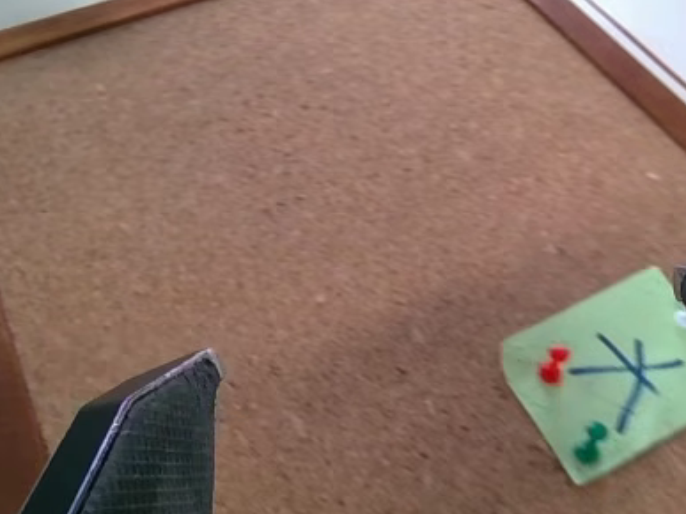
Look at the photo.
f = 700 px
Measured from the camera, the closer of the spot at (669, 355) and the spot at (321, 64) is the spot at (669, 355).
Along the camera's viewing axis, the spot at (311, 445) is 0.21 m out.
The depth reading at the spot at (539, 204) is 0.27 m.
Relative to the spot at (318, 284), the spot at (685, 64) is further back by 0.08 m.
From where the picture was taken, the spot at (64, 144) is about 0.28 m away.
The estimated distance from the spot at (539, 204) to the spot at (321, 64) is 0.12 m.
